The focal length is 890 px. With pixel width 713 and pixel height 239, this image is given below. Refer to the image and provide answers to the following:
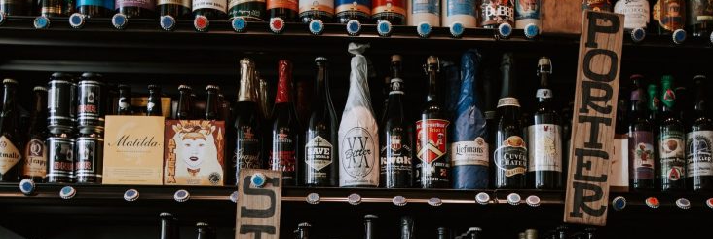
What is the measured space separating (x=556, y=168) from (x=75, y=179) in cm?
114

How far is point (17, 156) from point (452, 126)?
3.45 ft

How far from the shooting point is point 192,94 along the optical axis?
2.31m

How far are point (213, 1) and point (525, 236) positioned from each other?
96 centimetres

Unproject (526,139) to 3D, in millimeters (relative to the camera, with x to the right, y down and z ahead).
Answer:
(422, 48, 2192)

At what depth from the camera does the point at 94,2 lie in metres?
2.17

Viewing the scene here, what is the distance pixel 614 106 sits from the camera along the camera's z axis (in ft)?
6.58

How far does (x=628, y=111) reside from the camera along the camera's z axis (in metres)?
2.40

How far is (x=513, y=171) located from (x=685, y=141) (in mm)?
471

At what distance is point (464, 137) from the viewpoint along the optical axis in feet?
7.15

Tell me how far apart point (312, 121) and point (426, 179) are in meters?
0.34

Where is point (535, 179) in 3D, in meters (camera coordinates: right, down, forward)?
(0.43, 0.14, 2.13)

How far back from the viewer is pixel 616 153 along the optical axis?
7.07ft

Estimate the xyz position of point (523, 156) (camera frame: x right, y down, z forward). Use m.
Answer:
(0.41, 0.09, 2.16)

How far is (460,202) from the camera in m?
2.03

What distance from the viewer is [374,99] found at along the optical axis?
253 centimetres

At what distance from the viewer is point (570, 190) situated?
1980 mm

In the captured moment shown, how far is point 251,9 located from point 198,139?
346 mm
